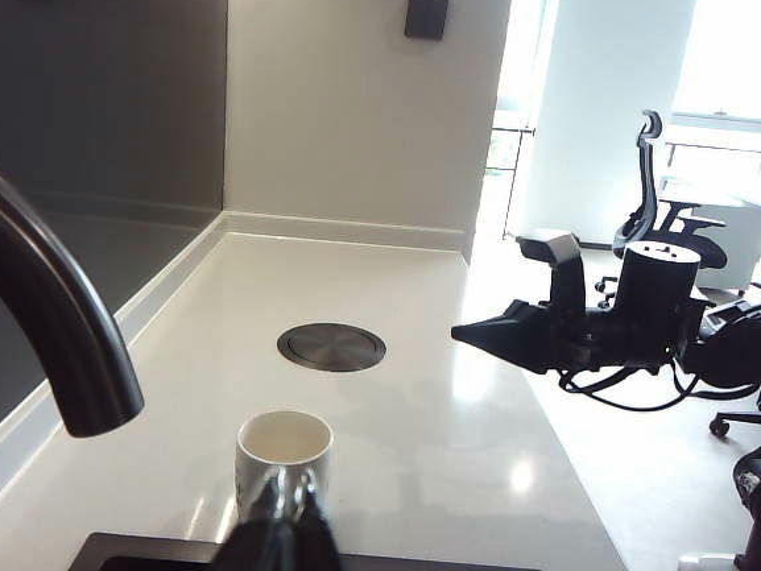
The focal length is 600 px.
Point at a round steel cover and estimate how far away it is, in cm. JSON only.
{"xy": [331, 344], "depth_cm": 90.3}
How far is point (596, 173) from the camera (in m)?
3.778
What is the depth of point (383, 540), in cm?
54.4
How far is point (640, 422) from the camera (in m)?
2.196
